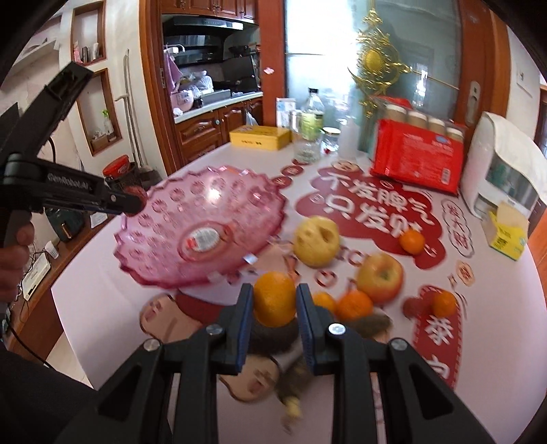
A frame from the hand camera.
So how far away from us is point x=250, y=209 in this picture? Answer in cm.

35.7 cm from the camera.

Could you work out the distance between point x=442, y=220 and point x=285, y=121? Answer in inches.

Looks like 23.0 in.

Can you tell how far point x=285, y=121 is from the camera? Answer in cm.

The camera is 65.7 cm from point x=285, y=121.

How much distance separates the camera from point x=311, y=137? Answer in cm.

About 52.1 cm from the camera.

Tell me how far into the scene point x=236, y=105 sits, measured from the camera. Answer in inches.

Close to 62.1 in.

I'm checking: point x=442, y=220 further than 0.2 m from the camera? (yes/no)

Yes

